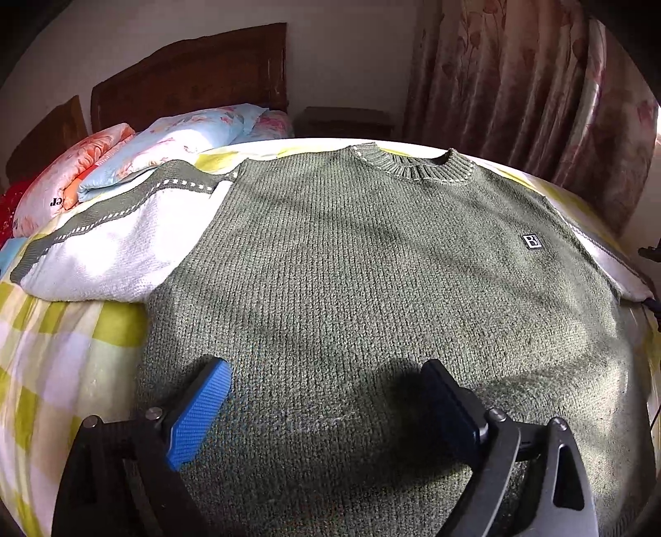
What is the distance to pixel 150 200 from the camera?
18.3 centimetres

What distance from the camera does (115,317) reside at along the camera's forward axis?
0.13 m

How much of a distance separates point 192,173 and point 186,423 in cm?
23.3

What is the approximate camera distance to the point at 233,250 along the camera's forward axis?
0.16 meters

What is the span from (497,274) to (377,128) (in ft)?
4.40

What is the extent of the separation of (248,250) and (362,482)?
0.479 feet

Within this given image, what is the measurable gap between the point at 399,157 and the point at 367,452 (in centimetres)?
29.4

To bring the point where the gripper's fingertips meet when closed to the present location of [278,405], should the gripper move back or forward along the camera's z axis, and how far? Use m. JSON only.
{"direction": "back", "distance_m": 0.027}

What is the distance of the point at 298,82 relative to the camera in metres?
1.23

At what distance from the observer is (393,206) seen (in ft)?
0.65

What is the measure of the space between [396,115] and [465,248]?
5.737 ft

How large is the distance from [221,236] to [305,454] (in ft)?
0.48

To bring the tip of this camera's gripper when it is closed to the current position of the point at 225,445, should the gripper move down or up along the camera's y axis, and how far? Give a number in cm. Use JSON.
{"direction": "down", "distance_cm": 3.0}

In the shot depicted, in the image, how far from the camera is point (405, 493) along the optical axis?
72 mm

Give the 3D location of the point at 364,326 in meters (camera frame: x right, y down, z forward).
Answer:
(0.020, 0.020, 0.131)

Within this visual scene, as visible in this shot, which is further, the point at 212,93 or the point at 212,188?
the point at 212,93

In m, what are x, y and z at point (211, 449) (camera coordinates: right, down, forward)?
(-0.047, 0.067, 0.081)

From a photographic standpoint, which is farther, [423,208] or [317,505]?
[423,208]

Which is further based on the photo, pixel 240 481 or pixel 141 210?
pixel 141 210

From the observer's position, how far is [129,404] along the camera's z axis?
0.10 meters

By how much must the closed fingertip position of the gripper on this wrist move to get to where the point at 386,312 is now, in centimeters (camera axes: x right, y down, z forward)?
(3.4, -2.1, 0.6)

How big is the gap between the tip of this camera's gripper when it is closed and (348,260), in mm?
62

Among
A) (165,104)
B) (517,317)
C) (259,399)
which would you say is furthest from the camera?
(165,104)

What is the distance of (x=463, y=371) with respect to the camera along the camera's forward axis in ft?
0.37

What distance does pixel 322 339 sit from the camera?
0.412ft

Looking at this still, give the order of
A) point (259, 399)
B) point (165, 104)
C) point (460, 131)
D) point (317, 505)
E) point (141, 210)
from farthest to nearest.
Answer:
point (165, 104)
point (460, 131)
point (141, 210)
point (259, 399)
point (317, 505)

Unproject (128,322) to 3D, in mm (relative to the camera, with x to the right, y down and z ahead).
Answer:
(-135, 24, 135)
